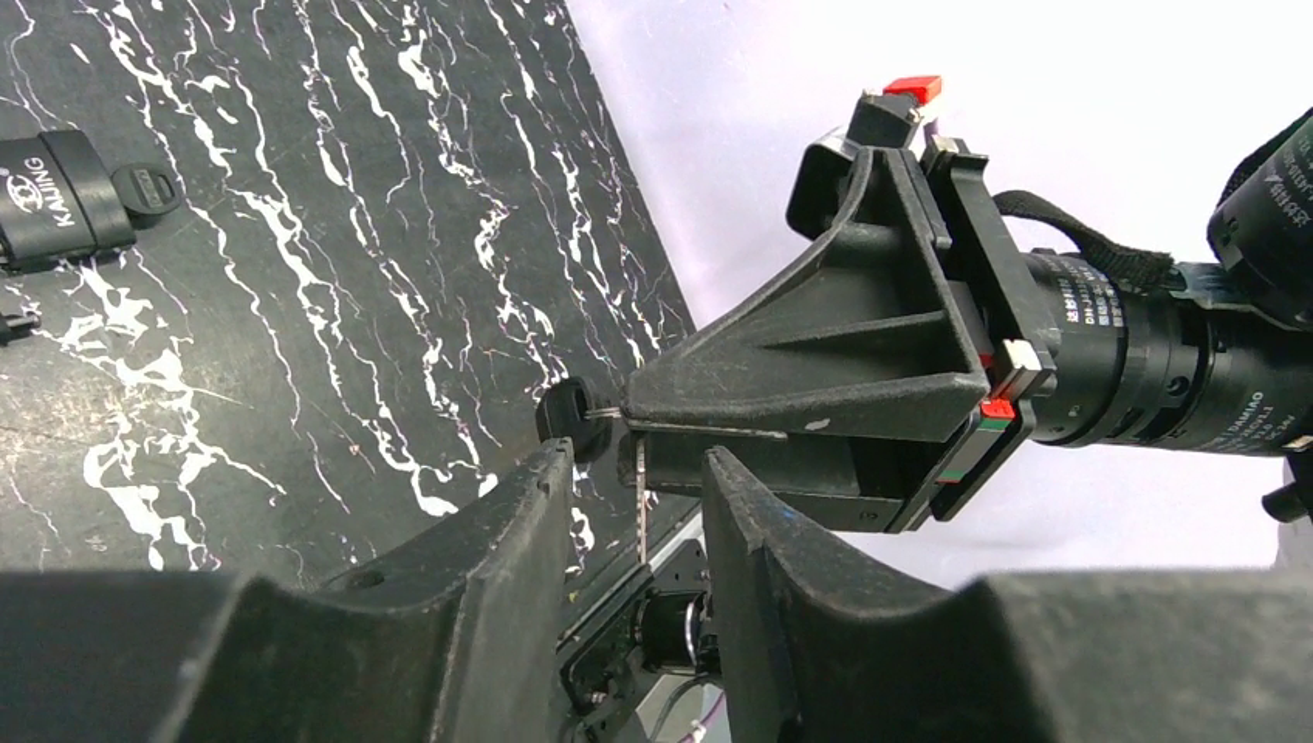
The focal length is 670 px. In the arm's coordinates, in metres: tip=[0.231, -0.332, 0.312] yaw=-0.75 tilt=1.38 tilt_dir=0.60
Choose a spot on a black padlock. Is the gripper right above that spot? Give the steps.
Black padlock: pixel (572, 401)
Going straight down, the gripper lands at: (179, 565)
Error right in the picture ~ 0.010 m
Error up in the picture ~ 0.024 m
Picture right, in the arm's axes = (cos(yaw), sin(yaw)) = (cos(-0.75), sin(-0.75)) = (0.732, -0.682)
Picture up, in the arm's axes = (-sin(yaw), cos(yaw)) = (0.682, 0.732)
Move = error right * picture right + error up * picture up = 0.010 * (0.732, -0.682) + 0.024 * (0.682, 0.732) = (0.024, 0.011) m
Goal = tip + move = (0.231, -0.332) + (0.024, 0.011) = (0.255, -0.321) m
Distance to move = sqrt(0.024**2 + 0.011**2) = 0.026 m
Lined up (within 0.02 m)? 0.026 >= 0.02, so no
